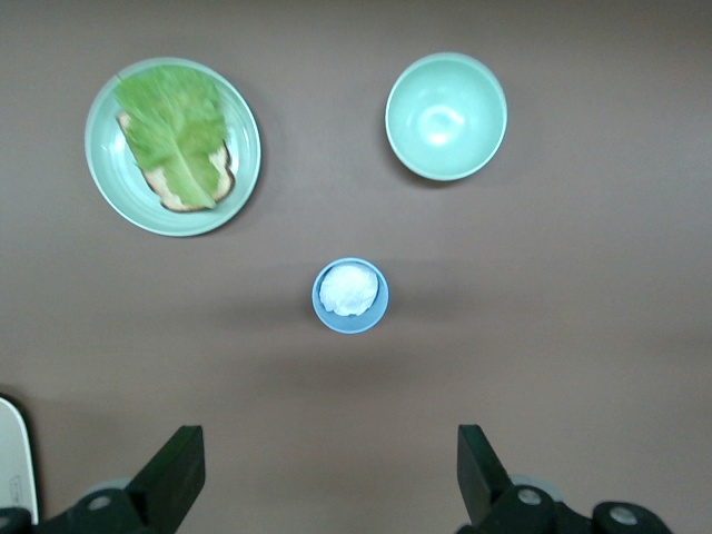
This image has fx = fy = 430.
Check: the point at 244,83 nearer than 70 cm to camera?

Yes.

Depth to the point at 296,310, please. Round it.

About 55 cm.

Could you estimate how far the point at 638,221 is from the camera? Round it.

About 55 cm.

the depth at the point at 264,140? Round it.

About 53 cm.

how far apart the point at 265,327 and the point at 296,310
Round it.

About 5 cm.

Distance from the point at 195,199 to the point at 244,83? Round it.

About 16 cm.

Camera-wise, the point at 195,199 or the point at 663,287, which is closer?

The point at 195,199.

